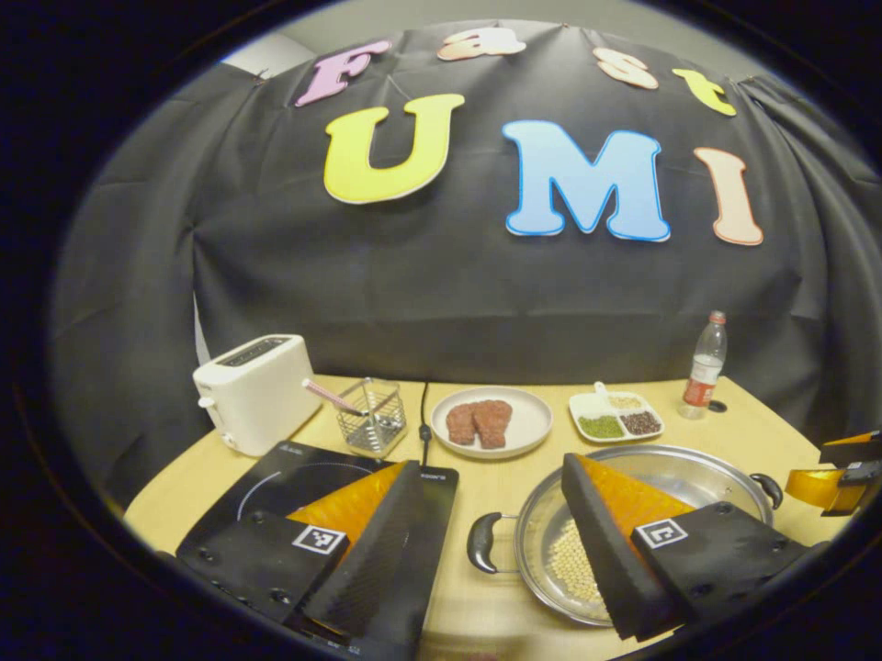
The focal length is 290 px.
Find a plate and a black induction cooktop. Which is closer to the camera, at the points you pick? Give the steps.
Plate: pixel (529, 425), depth ≈ 48.3 cm
Black induction cooktop: pixel (300, 471), depth ≈ 28.9 cm
Depths: 28.9 < 48.3
Closer: black induction cooktop
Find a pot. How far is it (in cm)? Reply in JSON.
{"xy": [684, 471], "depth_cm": 27.3}
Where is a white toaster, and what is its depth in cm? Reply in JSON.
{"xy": [255, 400], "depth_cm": 35.1}
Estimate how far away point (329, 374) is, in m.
0.683
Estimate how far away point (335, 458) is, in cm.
32.5
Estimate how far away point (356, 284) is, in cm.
60.4
